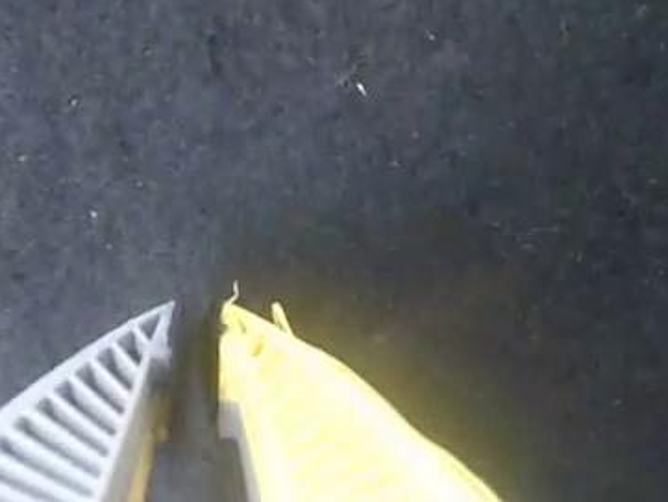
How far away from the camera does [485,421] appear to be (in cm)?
13.9

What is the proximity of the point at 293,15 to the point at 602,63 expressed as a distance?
51 millimetres

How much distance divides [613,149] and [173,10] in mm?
77

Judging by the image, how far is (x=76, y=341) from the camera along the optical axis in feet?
0.469

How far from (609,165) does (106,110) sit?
84mm

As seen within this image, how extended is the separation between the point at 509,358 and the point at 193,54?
7.3cm

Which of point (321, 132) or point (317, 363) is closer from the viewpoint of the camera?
point (317, 363)

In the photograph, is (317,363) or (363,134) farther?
(363,134)

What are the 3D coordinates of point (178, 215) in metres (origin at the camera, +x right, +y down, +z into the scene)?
(-0.027, -0.006, 0.142)

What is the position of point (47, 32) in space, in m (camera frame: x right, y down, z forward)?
(-0.051, -0.039, 0.144)

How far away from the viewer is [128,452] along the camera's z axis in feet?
0.331

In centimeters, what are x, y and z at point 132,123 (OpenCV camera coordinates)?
(-3.5, -2.2, 14.3)

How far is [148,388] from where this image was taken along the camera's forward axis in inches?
4.42

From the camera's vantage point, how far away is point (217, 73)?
14.2 cm

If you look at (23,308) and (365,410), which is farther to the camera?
(23,308)

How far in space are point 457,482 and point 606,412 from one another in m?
0.053

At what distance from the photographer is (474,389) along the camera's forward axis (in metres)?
0.139

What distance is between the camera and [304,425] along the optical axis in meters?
0.104

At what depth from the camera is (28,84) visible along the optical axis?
14.4 centimetres

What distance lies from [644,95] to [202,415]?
0.087 m

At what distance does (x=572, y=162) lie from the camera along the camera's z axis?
0.138m
